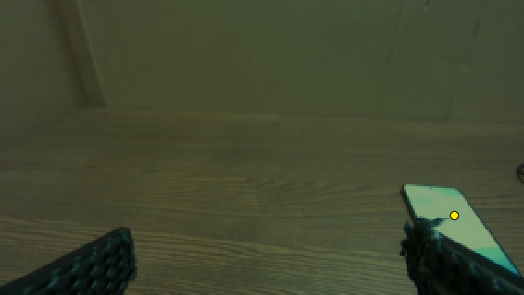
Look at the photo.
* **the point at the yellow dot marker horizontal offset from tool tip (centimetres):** right: 23.3
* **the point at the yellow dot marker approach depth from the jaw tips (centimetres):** 18.1
